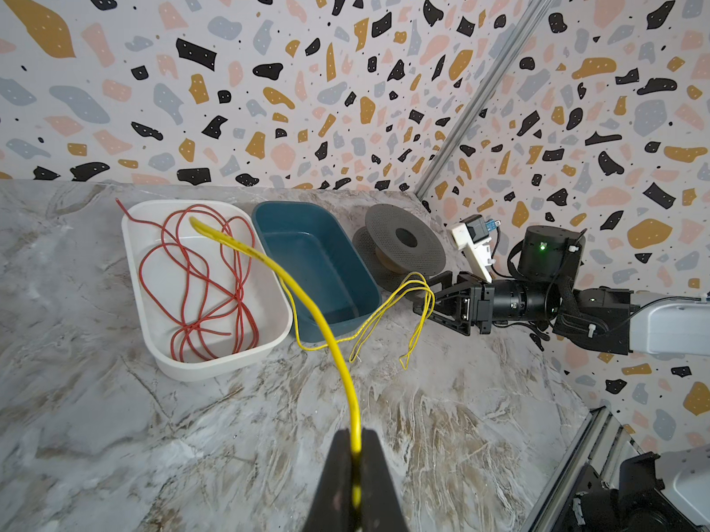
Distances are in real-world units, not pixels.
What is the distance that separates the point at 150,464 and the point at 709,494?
629 millimetres

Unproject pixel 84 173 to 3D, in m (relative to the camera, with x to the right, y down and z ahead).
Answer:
(-0.422, -0.135, 0.480)

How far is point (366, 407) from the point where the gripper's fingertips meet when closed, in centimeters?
36.4

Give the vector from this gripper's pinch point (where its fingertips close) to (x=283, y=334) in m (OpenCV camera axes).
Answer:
(-0.090, 0.026, 0.282)

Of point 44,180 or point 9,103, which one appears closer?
point 9,103

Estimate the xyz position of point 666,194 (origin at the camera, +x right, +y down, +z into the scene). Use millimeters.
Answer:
(630, -134, 601)

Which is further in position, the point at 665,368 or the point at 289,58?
the point at 665,368

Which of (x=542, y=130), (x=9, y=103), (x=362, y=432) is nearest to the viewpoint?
(x=362, y=432)

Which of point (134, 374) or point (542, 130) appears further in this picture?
point (542, 130)

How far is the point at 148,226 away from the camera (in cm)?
42.1

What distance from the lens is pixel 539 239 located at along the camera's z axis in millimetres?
387

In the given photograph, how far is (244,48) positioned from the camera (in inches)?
18.74

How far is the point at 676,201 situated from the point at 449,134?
524 millimetres

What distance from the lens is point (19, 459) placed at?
0.260 m

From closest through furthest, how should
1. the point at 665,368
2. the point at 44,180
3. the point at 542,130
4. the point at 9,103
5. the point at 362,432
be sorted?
the point at 362,432, the point at 9,103, the point at 44,180, the point at 665,368, the point at 542,130

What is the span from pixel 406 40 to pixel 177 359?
2.153 ft

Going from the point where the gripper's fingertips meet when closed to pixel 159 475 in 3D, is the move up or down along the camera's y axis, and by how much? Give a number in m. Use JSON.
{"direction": "down", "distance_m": 0.139}

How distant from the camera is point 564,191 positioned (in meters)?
0.723

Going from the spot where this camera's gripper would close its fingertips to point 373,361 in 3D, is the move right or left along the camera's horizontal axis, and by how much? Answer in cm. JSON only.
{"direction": "right", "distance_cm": 3.1}

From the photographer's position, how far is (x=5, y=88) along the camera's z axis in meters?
0.375

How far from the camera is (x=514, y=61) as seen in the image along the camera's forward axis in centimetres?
76.4

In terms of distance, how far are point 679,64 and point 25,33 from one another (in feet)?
3.320

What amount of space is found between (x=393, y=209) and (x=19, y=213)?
602 mm

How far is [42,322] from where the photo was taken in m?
0.331

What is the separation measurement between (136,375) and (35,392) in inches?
3.14

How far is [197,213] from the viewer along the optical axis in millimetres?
458

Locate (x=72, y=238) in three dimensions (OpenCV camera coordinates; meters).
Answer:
(-0.373, -0.033, 0.404)
